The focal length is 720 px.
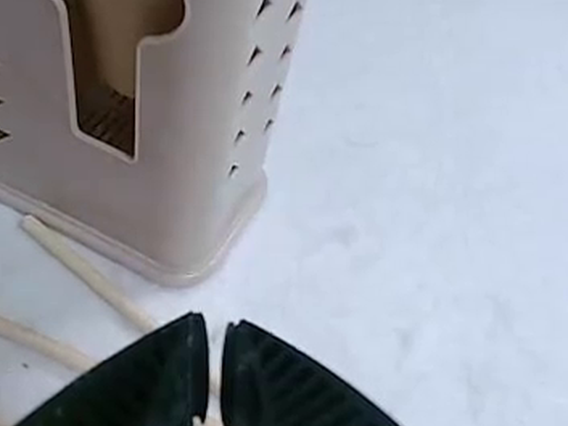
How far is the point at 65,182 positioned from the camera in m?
0.260

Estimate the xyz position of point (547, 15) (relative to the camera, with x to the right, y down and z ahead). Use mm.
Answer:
(153, -115, 431)

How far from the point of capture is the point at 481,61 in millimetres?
399

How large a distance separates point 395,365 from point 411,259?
0.052 m

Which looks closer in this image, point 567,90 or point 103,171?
point 103,171

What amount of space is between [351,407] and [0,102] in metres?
0.182

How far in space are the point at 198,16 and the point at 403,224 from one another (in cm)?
16.7

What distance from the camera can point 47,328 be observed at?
256 mm

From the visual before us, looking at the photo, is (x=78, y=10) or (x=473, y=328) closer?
(x=78, y=10)

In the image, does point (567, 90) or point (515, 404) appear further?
point (567, 90)

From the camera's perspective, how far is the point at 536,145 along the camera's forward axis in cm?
36.4

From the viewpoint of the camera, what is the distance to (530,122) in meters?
0.374

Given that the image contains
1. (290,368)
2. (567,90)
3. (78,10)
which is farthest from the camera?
(567,90)

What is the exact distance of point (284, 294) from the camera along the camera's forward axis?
0.283 metres

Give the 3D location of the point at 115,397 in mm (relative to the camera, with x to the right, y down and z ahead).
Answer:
(-26, 28, 109)

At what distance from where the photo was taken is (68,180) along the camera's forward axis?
10.18 inches

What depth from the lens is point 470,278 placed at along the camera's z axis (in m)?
0.304

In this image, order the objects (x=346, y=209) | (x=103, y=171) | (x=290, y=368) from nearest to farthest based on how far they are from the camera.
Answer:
(x=290, y=368)
(x=103, y=171)
(x=346, y=209)

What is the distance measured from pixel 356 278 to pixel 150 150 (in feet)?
0.363

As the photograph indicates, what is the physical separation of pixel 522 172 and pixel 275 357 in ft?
0.845

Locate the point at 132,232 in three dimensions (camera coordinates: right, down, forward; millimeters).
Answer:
(-55, 7, 264)

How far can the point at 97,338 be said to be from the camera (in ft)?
0.842

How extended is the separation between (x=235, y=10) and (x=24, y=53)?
7.5 centimetres
